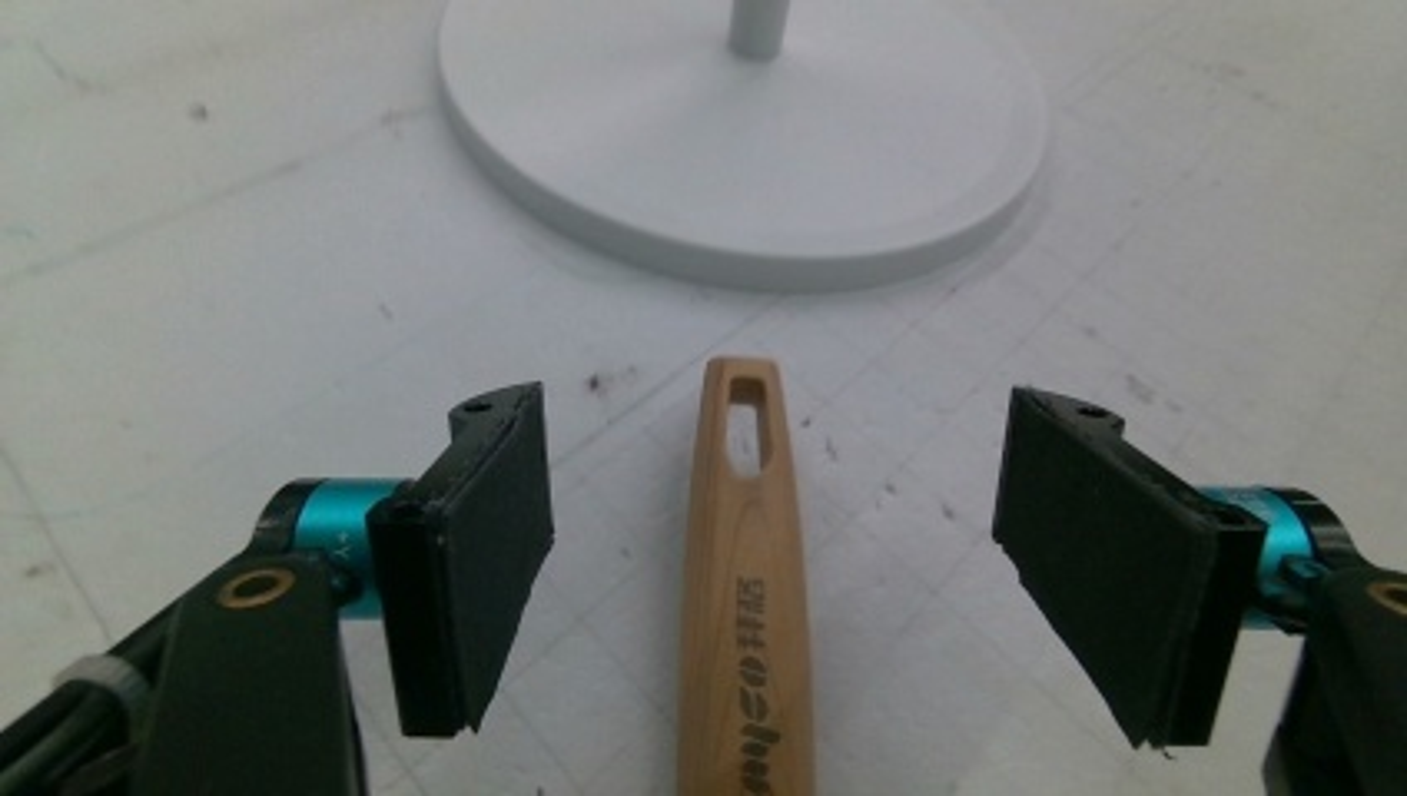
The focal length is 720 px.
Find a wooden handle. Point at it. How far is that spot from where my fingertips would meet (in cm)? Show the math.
Where the fingertips would meet: at (765, 445), depth: about 11.4 cm
Wooden handle: at (744, 638), depth: about 12.7 cm
Forward = object depth - fingertip depth = 12.7 - 11.4 = 1.3 cm
Right of the fingertips: about -0.2 cm
Down from the fingertips: about 3.5 cm
Distance = sqrt(forward^2 + right^2 + down^2) = sqrt(1.3^2 + (-0.2)^2 + 3.5^2) = 3.7 cm
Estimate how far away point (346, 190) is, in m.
0.208
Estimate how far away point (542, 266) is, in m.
0.199
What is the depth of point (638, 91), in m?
0.231
